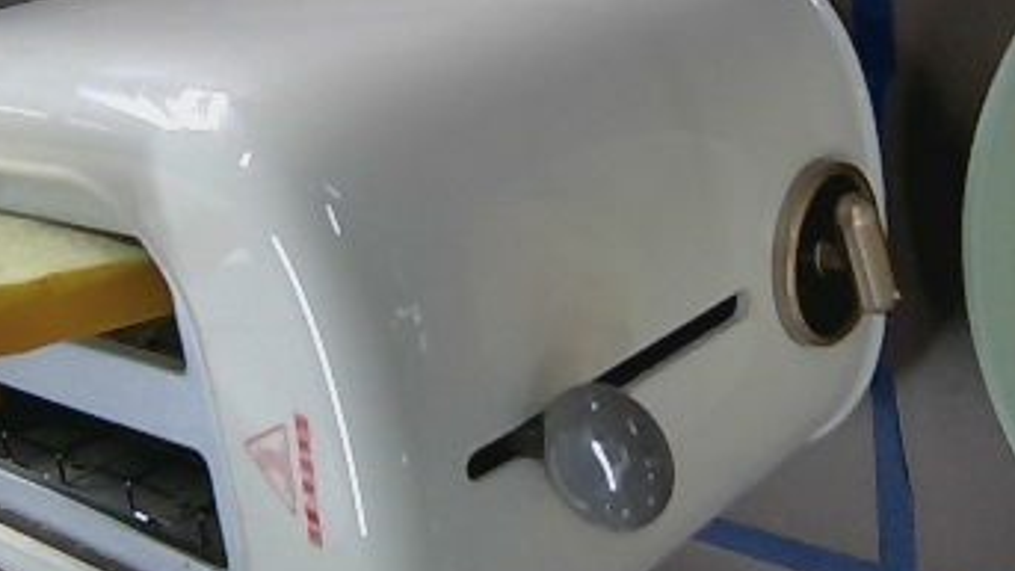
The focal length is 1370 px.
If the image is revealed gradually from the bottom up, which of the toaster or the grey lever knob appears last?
the toaster

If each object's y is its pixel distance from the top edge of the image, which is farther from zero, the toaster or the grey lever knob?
the grey lever knob

